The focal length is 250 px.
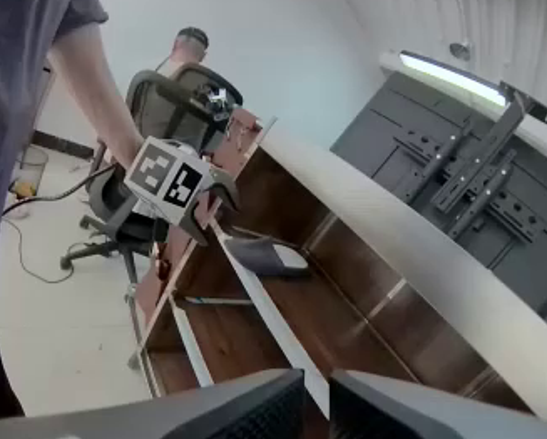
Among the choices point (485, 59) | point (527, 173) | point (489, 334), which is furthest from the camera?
point (485, 59)

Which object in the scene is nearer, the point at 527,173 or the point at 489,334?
the point at 489,334

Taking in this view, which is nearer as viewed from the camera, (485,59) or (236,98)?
(236,98)

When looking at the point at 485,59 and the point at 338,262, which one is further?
the point at 485,59

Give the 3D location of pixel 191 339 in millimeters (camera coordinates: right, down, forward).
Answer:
(-241, 333, 671)

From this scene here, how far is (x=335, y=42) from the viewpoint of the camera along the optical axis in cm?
250.0

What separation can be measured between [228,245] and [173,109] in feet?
2.09

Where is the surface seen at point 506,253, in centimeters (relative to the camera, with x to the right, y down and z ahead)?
(80.9, 10.6, 65.8)

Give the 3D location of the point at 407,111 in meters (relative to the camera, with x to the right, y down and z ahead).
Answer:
(0.570, -0.490, 0.980)

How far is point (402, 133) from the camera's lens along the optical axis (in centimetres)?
96.6

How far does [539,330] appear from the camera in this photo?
16.3cm

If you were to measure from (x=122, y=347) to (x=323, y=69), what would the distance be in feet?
9.92

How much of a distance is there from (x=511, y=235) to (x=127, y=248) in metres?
1.72

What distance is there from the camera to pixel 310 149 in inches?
18.90

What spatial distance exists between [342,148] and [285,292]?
80.9 cm

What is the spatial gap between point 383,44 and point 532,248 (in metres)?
3.05

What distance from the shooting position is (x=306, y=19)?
2.23m

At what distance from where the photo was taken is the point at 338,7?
2.28m

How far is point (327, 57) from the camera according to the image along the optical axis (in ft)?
8.42

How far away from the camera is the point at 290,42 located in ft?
7.58

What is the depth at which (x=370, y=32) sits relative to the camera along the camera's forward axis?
2.59 m

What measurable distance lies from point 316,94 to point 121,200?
2.46 meters

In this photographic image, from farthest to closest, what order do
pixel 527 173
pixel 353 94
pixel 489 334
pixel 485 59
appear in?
pixel 353 94, pixel 485 59, pixel 527 173, pixel 489 334
